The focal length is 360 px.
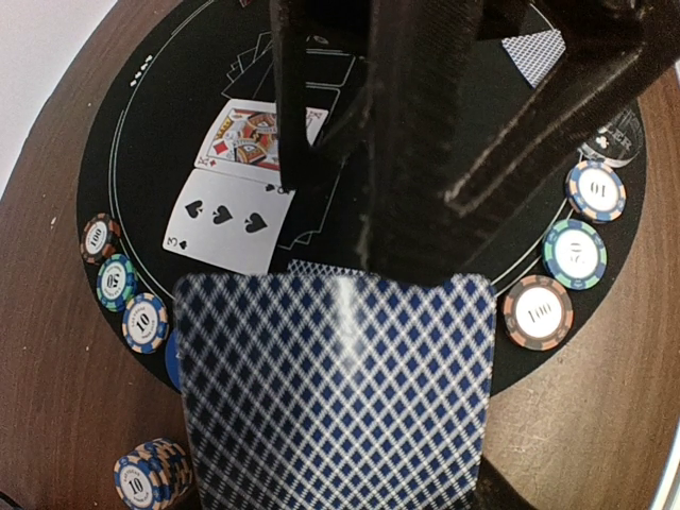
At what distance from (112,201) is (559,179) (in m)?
0.327

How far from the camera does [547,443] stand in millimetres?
158

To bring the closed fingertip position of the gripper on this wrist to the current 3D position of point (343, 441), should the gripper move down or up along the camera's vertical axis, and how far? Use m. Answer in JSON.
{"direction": "up", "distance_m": 0.020}

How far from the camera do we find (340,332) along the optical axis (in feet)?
0.205

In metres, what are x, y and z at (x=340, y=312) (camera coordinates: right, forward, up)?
(-0.002, 0.063, -0.008)

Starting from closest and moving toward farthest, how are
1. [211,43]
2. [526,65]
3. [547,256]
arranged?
[547,256] → [526,65] → [211,43]

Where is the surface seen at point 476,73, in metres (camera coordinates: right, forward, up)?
(0.087, 0.212, 0.132)

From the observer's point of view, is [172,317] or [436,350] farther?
[172,317]

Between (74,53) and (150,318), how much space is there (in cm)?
45.4

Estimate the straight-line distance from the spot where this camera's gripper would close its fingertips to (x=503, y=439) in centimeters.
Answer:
11.4

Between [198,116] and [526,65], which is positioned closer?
[526,65]

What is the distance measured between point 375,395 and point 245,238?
169 mm

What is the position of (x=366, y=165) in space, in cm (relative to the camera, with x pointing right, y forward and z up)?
(1.0, 21.1, 6.1)

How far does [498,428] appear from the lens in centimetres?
16.5

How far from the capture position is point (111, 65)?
0.307m

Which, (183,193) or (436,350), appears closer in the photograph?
(436,350)

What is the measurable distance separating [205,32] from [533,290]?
0.353 m

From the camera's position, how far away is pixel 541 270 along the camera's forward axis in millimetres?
177

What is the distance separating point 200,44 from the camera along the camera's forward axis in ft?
0.898

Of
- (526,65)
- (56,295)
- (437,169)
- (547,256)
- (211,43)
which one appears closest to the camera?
(437,169)

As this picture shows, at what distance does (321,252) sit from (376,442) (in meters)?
0.148

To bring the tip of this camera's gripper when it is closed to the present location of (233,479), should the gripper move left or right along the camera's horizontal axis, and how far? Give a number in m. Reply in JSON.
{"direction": "left", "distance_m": 0.023}

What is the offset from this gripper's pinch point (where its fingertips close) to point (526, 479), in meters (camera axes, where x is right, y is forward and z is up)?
(0.095, 0.062, -0.064)

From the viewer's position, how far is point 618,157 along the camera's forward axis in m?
0.178

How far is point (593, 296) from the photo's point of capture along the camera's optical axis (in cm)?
16.8

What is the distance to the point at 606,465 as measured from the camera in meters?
0.146

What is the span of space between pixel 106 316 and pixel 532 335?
0.922ft
